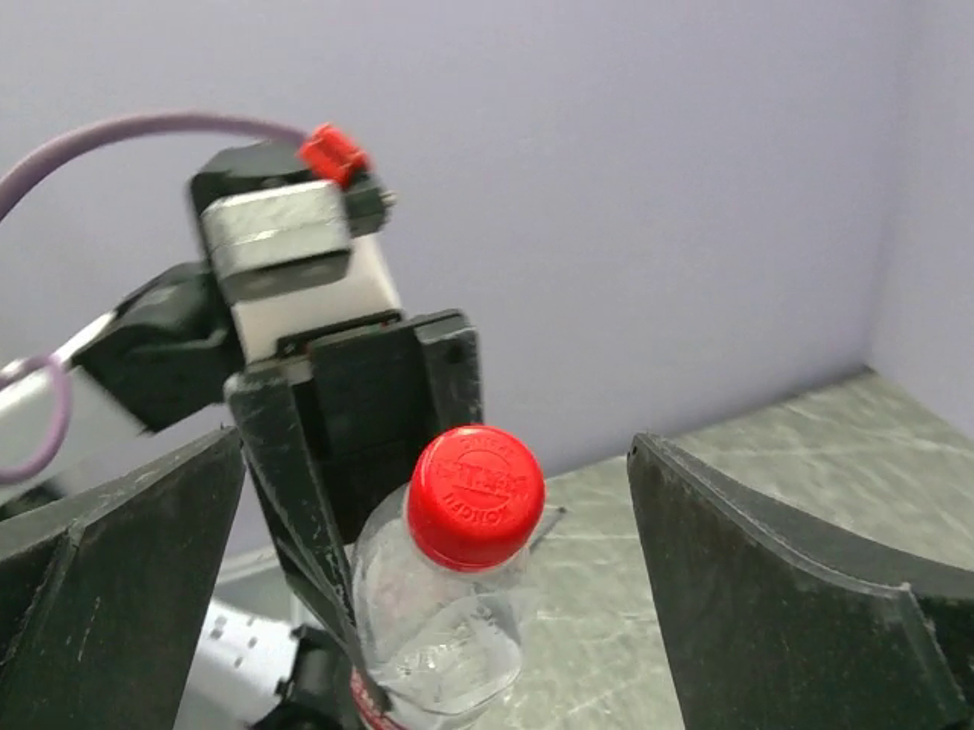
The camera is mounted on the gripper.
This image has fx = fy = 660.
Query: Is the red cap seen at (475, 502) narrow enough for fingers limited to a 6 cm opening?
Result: yes
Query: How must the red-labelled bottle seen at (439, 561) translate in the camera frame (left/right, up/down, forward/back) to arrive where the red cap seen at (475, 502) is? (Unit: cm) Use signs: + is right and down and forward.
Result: [0.9, -1.6, -0.8]
